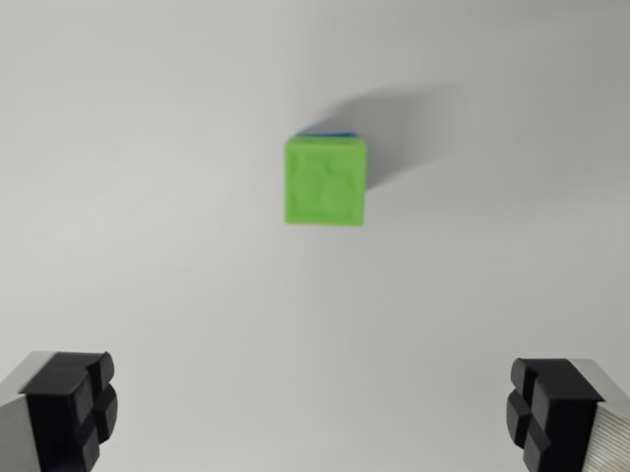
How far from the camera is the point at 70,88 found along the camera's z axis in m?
0.41

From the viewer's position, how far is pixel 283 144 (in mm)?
424

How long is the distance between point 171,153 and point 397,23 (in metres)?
0.21

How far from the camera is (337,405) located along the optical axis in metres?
0.50

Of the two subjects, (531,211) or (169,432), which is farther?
(169,432)

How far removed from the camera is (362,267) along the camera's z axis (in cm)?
45.6

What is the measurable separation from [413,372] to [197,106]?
1.037ft

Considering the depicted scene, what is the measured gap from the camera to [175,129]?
0.42 metres

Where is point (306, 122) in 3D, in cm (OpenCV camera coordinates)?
(-1.3, -9.7, 41.9)

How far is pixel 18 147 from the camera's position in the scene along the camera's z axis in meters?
0.43

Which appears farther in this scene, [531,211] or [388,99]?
[531,211]

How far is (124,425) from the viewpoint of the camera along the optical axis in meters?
0.51

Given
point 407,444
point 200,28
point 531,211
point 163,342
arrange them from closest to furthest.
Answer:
point 200,28, point 531,211, point 163,342, point 407,444

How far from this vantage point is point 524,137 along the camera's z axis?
421mm

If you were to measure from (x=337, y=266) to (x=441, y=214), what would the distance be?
0.10 metres

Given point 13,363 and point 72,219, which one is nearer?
point 72,219

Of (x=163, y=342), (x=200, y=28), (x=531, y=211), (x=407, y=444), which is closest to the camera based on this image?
(x=200, y=28)

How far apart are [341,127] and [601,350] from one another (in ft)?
1.07

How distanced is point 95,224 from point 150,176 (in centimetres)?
6.8

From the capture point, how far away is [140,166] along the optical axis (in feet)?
1.42

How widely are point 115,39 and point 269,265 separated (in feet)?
0.74

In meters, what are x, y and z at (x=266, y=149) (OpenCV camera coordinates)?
(-0.048, -0.075, 0.426)

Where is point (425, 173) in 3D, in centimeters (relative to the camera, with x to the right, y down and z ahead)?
(8.9, -5.5, 43.0)
